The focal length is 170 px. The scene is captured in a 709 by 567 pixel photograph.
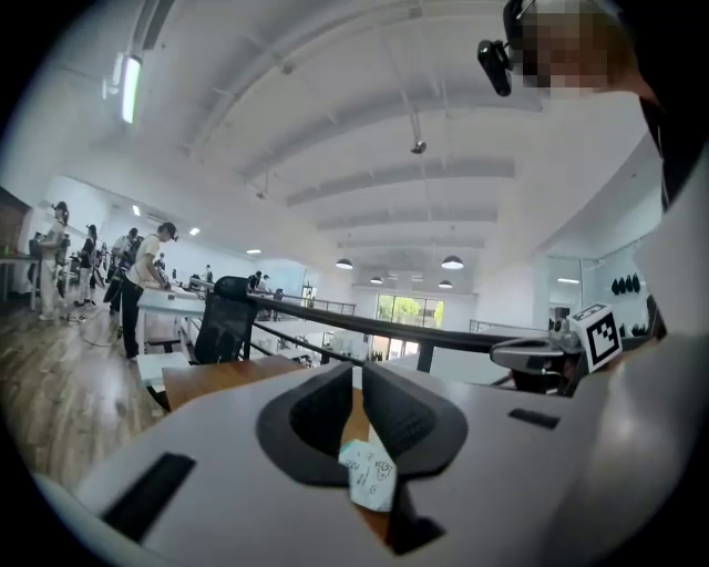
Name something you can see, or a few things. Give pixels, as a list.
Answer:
- pouch [368, 478]

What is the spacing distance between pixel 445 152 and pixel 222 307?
3733 mm

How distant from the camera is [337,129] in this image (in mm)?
2011

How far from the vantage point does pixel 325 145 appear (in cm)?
227.2

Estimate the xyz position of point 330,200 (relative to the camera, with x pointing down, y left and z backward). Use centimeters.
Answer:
(-218.0, 62.3, -420.4)

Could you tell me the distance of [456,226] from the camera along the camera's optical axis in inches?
160.51

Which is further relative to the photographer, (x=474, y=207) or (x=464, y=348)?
(x=474, y=207)

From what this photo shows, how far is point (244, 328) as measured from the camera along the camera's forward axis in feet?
3.329

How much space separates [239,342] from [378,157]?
3.498m

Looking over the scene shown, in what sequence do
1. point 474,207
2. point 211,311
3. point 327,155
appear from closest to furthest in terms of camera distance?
1. point 211,311
2. point 327,155
3. point 474,207

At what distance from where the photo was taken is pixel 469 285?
522.5cm

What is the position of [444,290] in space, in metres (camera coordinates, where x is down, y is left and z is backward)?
(0.322, -3.260, -5.536)

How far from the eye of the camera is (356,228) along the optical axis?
16.973 feet

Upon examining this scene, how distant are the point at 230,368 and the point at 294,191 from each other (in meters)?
4.521

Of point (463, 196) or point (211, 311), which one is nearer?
point (211, 311)

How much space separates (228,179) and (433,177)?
4512mm

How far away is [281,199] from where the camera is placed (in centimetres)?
434.5

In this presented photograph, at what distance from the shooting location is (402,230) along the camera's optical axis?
4.922m
